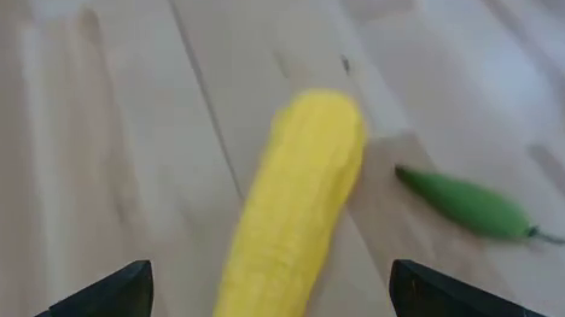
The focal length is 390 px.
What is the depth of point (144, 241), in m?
0.17
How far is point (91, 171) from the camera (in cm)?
18.7
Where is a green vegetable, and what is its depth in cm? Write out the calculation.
Pixel: (471, 204)
Edge pixels: (468, 229), (488, 190)
Span in pixels = √((488 − 468)² + (229 − 190)²) = 44 px
Physical span ≈ 1.8 cm
Distance from the camera = focal length × physical span / span in pixels = 390 × 1.8 / 44 = 16.0 cm
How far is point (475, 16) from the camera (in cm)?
21.3
